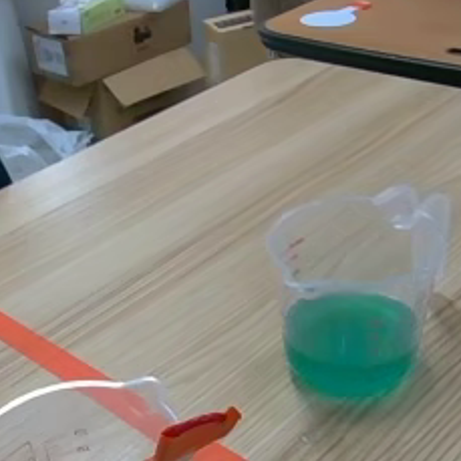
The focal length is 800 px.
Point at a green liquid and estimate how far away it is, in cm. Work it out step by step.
Location: (351, 343)
Edge pixels: (286, 347), (415, 347)
Apparent span = 415 - 286 = 129 px
Actual span ≈ 6.9 cm
Depth = focal length · actual span / apparent span = 800 · 6.9 / 129 = 42.8 cm
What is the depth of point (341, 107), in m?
0.779
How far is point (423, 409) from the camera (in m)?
0.435
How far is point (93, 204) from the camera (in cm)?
67.4
